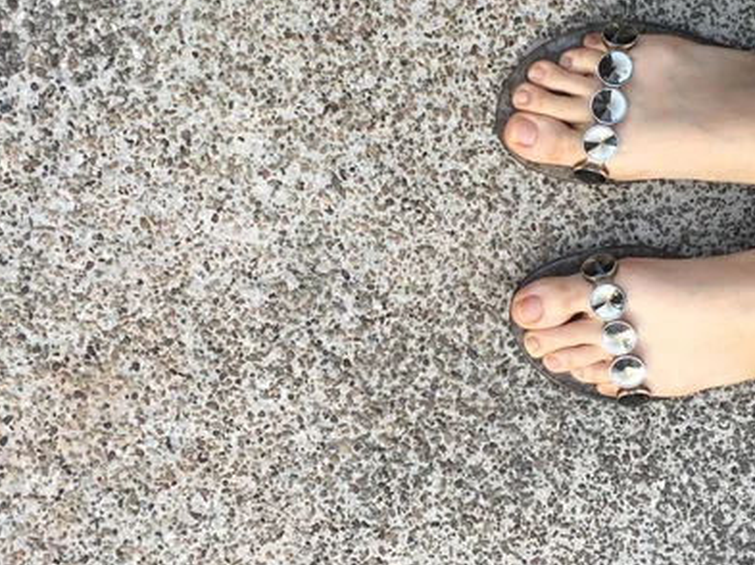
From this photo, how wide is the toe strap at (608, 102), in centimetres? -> Approximately 2.3 cm
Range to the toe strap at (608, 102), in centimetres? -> Approximately 93.2 cm
